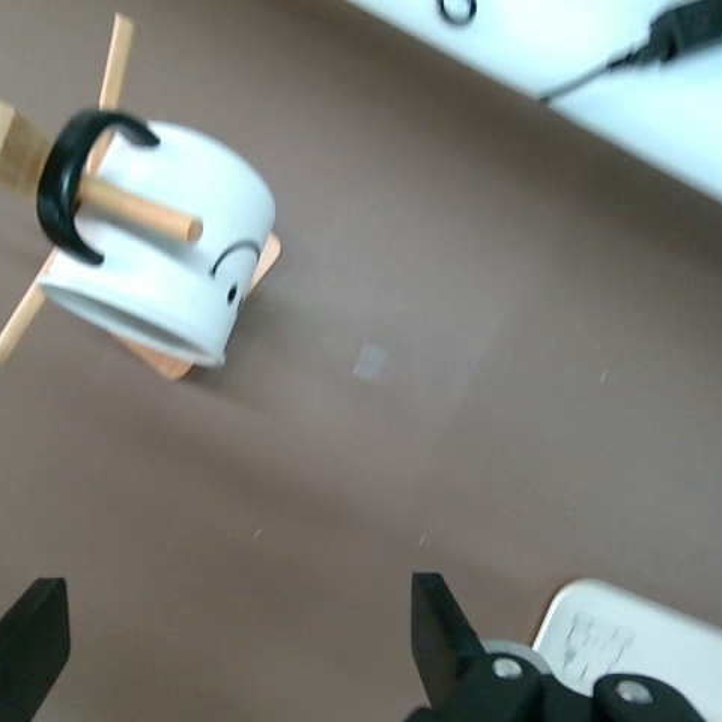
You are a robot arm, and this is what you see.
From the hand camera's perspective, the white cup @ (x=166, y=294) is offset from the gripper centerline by 8.6 cm up.
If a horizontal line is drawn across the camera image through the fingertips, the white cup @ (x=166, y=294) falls above it.
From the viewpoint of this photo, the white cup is 24.7 cm away.
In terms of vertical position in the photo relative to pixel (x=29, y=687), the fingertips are further up.
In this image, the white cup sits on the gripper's left.
